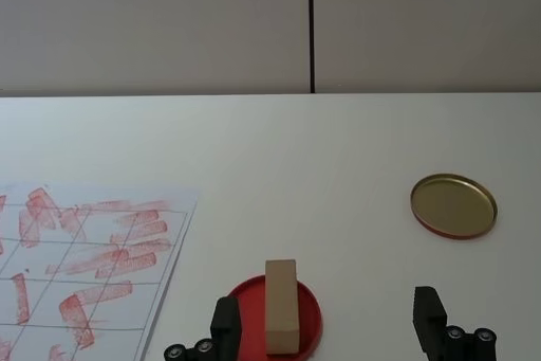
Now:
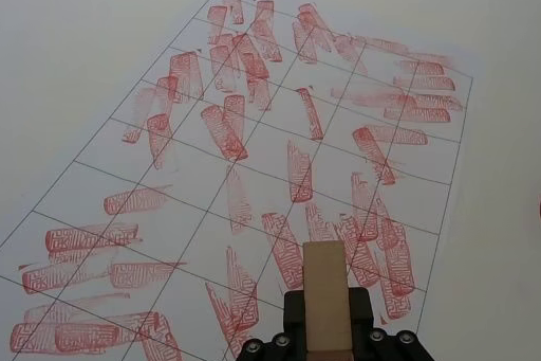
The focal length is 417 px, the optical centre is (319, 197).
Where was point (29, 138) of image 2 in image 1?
out of view
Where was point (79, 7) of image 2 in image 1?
out of view
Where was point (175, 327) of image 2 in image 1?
out of view
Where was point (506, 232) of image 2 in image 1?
hidden
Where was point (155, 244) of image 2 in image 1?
out of view
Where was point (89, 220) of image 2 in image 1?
out of view
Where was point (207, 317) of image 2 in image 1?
out of view
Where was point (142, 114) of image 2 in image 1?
out of view
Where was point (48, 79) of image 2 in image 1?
out of view
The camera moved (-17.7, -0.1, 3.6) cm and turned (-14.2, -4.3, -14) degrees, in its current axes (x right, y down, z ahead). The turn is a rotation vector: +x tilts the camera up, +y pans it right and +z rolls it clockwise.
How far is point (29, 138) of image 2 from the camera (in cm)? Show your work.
Same point in image 1: out of view, so can't triangulate
Depth by eye ≈ 22.6 cm
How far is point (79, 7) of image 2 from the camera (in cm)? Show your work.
Same point in image 1: out of view, so can't triangulate
Depth by eye ≈ 26.2 cm
